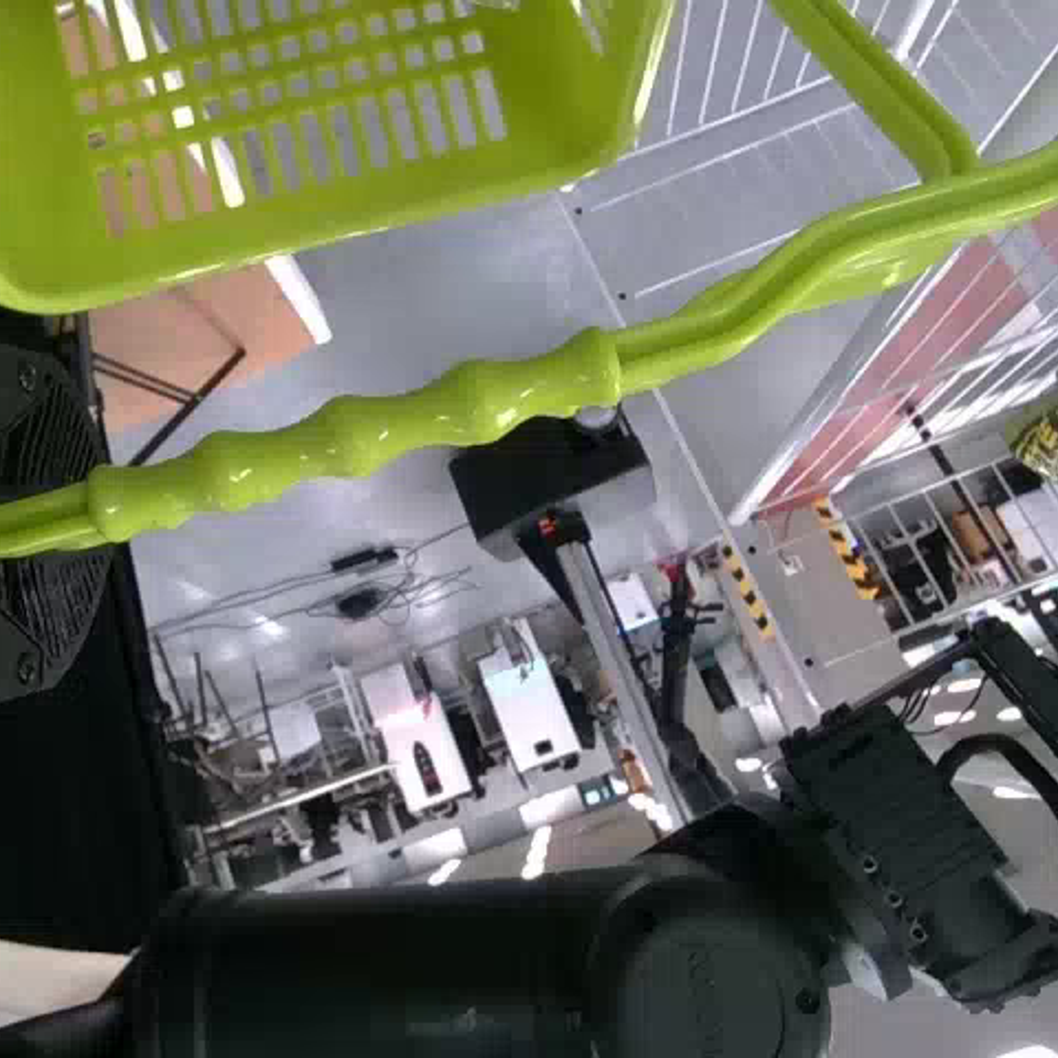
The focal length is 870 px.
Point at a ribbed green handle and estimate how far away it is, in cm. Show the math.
Position in the image: (353, 435)
Opposite edges: (88, 508), (617, 364)
Apparent size = √((617 - 88)² + (508 - 364)²) = 548 px
True size ≈ 9.9 cm
Depth = focal length × true size / apparent size = 870 × 9.9 / 548 = 15.7 cm
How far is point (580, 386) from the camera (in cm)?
15.7
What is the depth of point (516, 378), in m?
0.157
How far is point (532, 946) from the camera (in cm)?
27.3
